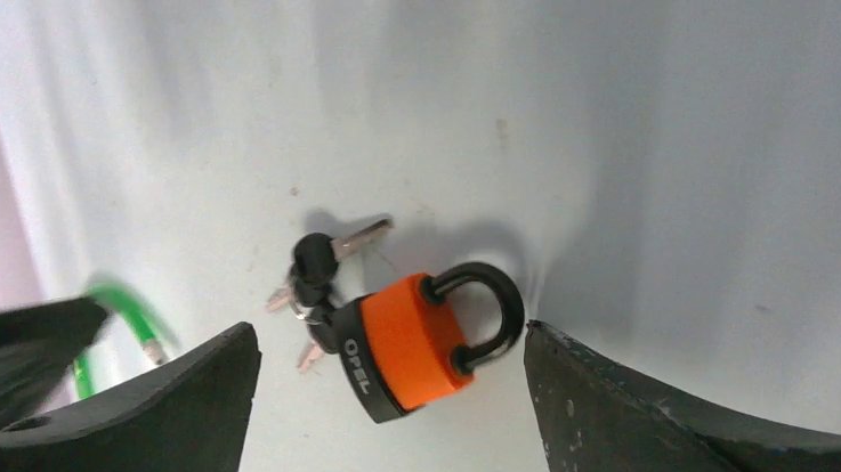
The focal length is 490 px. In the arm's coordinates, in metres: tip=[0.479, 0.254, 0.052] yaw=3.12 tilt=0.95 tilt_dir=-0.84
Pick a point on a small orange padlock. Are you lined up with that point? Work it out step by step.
Small orange padlock: at (411, 361)
Spot straight below the gripper: (419, 321)
Offset right in the picture ≈ -0.001 m
Offset up in the picture ≈ -0.014 m
Picture right, in the arm's axes = (cos(yaw), sin(yaw)) = (cos(3.12), sin(3.12)) = (-1.000, 0.022)
Picture up, in the arm's axes = (-sin(yaw), cos(yaw)) = (-0.022, -1.000)
Move = offset right × picture right + offset up × picture up = -0.001 × (-1.000, 0.022) + (-0.014) × (-0.022, -1.000) = (0.001, 0.014) m
New position = tip + move = (0.479, 0.254) + (0.001, 0.014) = (0.480, 0.268) m
Distance to move = √(0.001² + 0.014²) = 0.014 m
Lined up (within 0.02 m)? 0.014 < 0.02, so yes
